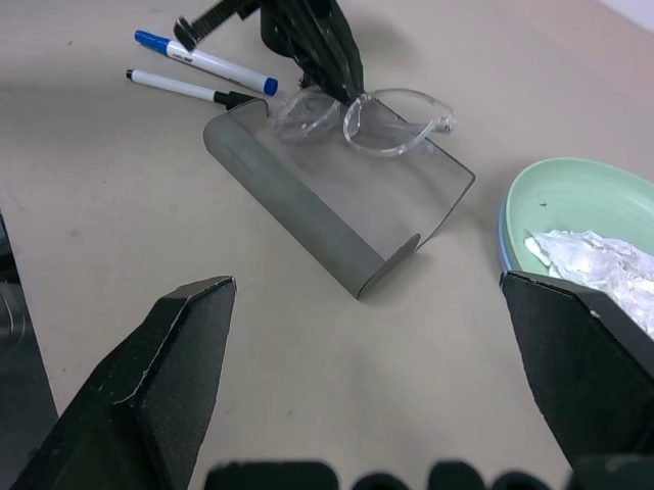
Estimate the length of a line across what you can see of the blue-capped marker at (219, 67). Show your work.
True span ≈ 12.5 cm
Opposite edges: (135, 35), (276, 89)
Span in pixels = √((276 − 135)² + (89 − 35)²) = 151 px
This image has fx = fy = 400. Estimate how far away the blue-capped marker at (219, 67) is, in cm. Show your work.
Depth = focal length × true span ÷ span in pixels = 400 × 12.5 ÷ 151 = 33.1 cm
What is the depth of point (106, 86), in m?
0.297
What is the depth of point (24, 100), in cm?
27.8
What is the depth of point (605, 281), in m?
0.261
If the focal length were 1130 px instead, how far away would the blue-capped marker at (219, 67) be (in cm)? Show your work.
Depth = focal length × true span ÷ span in pixels = 1130 × 12.5 ÷ 151 = 93.5 cm
